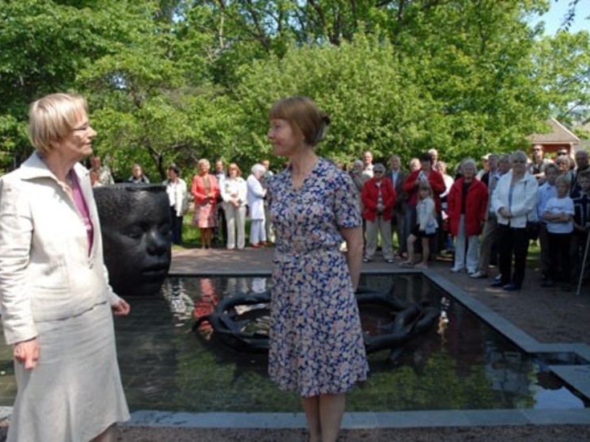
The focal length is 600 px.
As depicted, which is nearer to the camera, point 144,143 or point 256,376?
point 256,376

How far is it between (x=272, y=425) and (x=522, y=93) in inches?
809

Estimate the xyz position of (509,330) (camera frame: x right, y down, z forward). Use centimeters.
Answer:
(222, 113, 622)

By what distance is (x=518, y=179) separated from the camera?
27.6 ft

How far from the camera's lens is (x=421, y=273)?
9634 mm

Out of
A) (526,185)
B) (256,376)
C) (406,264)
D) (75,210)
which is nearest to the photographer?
(75,210)

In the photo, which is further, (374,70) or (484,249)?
(374,70)

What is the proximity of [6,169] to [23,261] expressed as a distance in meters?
20.5

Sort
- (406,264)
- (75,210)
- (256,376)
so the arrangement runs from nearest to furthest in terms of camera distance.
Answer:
(75,210) → (256,376) → (406,264)

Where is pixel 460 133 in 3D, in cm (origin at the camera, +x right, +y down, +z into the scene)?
(558, -295, 2024)

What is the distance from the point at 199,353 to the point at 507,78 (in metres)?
18.9

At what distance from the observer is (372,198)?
1098cm

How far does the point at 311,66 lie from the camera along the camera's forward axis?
18109mm

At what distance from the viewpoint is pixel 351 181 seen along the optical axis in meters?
3.13

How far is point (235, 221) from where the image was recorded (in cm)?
1370

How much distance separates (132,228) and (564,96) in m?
28.9

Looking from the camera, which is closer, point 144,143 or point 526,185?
point 526,185

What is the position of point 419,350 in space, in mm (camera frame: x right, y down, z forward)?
(1185, 1240, 5708)

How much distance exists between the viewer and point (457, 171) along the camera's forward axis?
11.0 meters

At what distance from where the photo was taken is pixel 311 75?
1777cm

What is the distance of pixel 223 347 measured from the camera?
5845mm

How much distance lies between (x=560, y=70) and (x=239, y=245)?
3071cm

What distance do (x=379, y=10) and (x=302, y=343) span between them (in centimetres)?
2477
